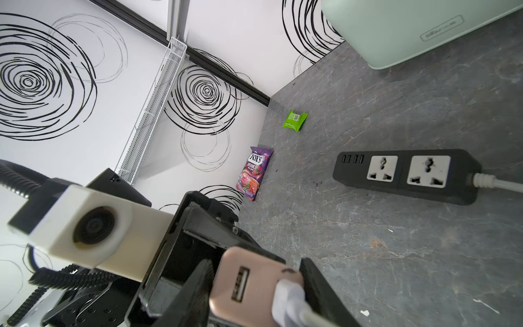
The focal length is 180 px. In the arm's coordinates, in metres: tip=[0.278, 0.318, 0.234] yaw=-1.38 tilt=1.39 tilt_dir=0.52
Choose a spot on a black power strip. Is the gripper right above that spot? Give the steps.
Black power strip: pixel (407, 175)
Going straight down, the gripper lands at: (456, 302)
Error right in the image ≈ 0.030 m, ignoring height (the point only appears left of the landing spot because of the viewpoint)
Error up in the image ≈ 0.112 m
Image right, in the arm's axes = (cos(yaw), sin(yaw)) = (cos(-1.38), sin(-1.38)) = (0.190, -0.982)
Image up, in the arm's axes = (-sin(yaw), cos(yaw)) = (0.982, 0.190)
Move = error right × image right + error up × image up = 0.030 × (0.190, -0.982) + 0.112 × (0.982, 0.190) = (0.116, -0.008) m
Goal = tip + move = (0.278, 0.318) + (0.116, -0.008) = (0.394, 0.310) m
Length of the move = √(0.116² + (-0.008)²) = 0.116 m
Lined up (within 0.02 m)? 0.116 ≥ 0.02, so no
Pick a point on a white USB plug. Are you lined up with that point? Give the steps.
White USB plug: pixel (289, 302)
Going straight down, the gripper lands at: (456, 302)
Error right in the image ≈ 0.021 m, ignoring height (the point only appears left of the landing spot because of the viewpoint)
Error up in the image ≈ -0.016 m
Image right, in the arm's axes = (cos(yaw), sin(yaw)) = (cos(-1.38), sin(-1.38)) = (0.190, -0.982)
Image up, in the arm's axes = (-sin(yaw), cos(yaw)) = (0.982, 0.190)
Move = error right × image right + error up × image up = 0.021 × (0.190, -0.982) + (-0.016) × (0.982, 0.190) = (-0.012, -0.024) m
Goal = tip + move = (0.278, 0.318) + (-0.012, -0.024) = (0.266, 0.294) m
Length of the move = √((-0.012)² + (-0.024)²) = 0.027 m
Lined up (within 0.02 m)? 0.027 ≥ 0.02, so no
